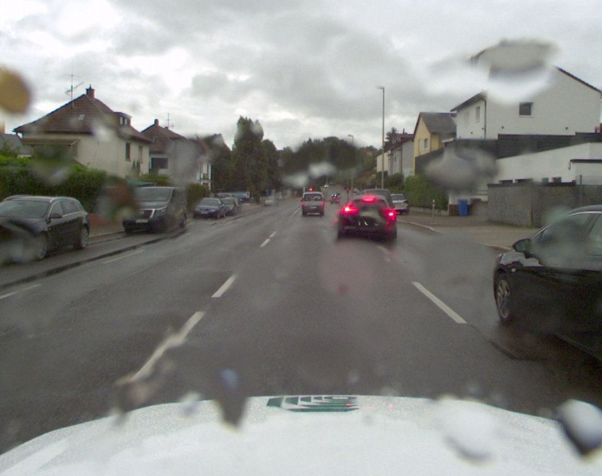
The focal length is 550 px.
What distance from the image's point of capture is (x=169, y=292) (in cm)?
904

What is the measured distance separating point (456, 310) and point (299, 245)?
10.2 metres

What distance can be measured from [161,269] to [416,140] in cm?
6528

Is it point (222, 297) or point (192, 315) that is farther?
point (222, 297)

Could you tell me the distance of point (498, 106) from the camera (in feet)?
138

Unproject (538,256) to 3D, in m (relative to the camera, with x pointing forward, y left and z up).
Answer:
(5.51, -2.36, -0.17)

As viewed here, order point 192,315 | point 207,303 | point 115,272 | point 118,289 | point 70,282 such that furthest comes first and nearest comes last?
point 115,272
point 70,282
point 118,289
point 207,303
point 192,315

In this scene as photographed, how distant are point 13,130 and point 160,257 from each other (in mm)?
37919

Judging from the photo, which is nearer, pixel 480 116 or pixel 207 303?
pixel 207 303

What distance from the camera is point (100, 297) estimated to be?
8.57m

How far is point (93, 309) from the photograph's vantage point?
764 centimetres

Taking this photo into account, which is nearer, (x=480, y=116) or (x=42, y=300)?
(x=42, y=300)

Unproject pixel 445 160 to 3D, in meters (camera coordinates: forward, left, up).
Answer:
(35.04, -9.28, 4.96)

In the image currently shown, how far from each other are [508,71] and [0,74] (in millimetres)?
38312

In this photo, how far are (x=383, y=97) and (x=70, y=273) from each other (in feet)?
122

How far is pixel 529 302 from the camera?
5.66 m

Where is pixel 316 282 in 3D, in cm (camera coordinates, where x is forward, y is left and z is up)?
(965, -27, -73)

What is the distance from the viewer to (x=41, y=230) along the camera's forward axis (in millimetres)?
12746

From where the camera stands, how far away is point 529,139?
35006 mm

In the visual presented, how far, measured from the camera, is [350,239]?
17952 millimetres

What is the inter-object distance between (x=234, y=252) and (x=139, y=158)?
129 ft

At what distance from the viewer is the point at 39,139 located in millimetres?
45101

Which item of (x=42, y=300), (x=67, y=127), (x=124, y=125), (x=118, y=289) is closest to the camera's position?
(x=42, y=300)
